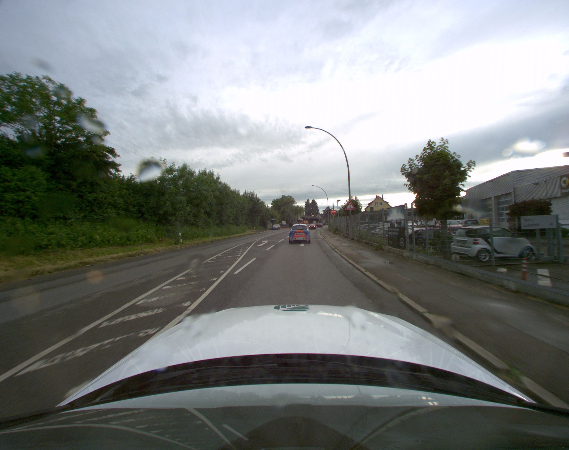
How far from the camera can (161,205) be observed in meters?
17.2

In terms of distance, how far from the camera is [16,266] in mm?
7349

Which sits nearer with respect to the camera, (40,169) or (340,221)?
(40,169)

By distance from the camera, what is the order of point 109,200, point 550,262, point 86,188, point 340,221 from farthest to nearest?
point 340,221
point 109,200
point 86,188
point 550,262

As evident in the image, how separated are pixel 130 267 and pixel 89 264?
2.13m

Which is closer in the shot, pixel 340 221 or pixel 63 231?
pixel 63 231

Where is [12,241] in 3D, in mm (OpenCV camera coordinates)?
(-10510, 653, 8104)

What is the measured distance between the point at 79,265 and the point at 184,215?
12093 millimetres

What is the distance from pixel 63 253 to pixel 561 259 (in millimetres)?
20797

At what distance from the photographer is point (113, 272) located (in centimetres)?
721

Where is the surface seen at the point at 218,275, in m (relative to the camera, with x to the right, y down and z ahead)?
(-2.10, 1.53, 6.36)

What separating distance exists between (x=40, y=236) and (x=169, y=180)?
34.4 ft

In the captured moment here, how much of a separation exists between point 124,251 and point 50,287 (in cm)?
702

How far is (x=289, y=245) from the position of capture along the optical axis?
14.9 meters

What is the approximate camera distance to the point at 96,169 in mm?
13487

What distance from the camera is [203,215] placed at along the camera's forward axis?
23820 mm

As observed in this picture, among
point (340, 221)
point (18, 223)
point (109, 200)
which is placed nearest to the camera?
point (18, 223)

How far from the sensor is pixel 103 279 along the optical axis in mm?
6312

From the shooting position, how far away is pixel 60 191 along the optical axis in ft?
36.8

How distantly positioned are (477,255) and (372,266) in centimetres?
590

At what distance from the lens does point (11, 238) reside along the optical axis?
8.07 m

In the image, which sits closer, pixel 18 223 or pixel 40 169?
pixel 18 223

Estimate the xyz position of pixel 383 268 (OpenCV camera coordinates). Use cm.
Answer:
(296, 138, 661)
